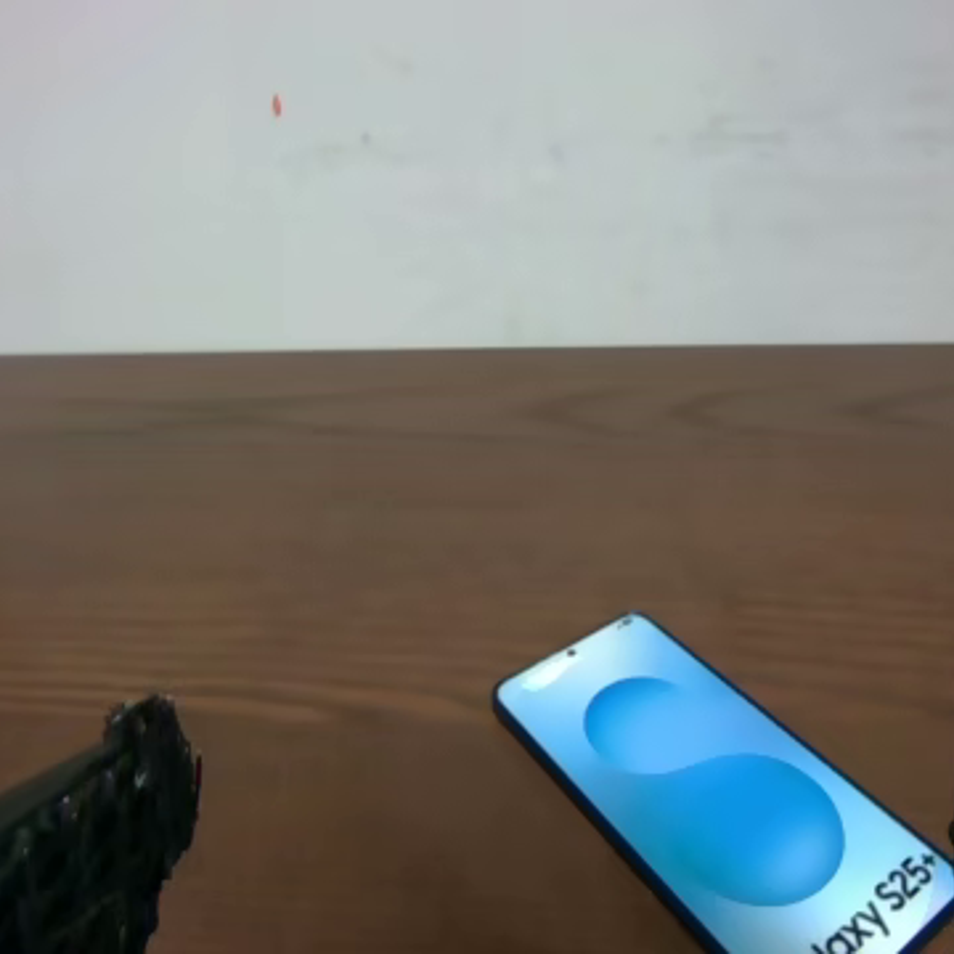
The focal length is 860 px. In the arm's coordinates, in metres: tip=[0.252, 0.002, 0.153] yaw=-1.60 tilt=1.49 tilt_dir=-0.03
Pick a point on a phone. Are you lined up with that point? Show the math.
Phone: at (727, 812)
Where the gripper would land, going straight down: below the image
Gap right in the image ≈ 0.048 m
Gap up in the image ≈ 0.117 m
Image right, in the arm's axes = (cos(yaw), sin(yaw)) = (cos(-1.60), sin(-1.60)) = (-0.029, -1.000)
Image up, in the arm's axes = (-sin(yaw), cos(yaw)) = (1.000, -0.029)
Move = gap right × image right + gap up × image up = 0.048 × (-0.029, -1.000) + 0.117 × (1.000, -0.029) = (0.116, -0.051) m
Target = tip + move = (0.252, 0.002) + (0.116, -0.051) = (0.368, -0.049) m
Distance to move = √(0.116² + (-0.051)²) = 0.127 m
Lined up (within 0.02 m)? 0.127 ≥ 0.02, so no
